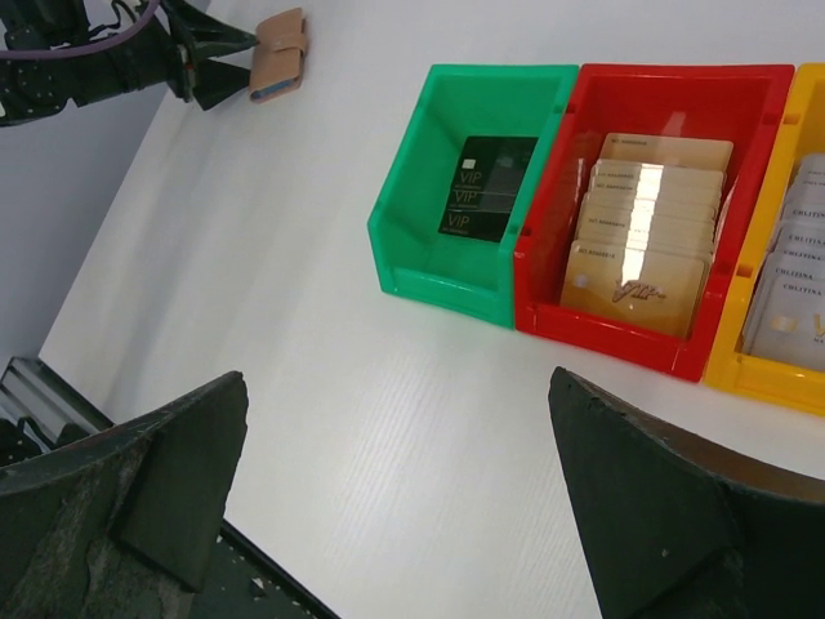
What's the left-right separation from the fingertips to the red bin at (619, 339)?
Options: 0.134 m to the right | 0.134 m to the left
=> 0.134 m to the right
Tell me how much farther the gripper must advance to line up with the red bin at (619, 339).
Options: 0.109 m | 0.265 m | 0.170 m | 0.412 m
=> 0.109 m
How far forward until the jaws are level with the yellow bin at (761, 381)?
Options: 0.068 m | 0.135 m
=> 0.068 m
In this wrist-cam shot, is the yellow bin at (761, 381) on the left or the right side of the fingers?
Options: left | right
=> right
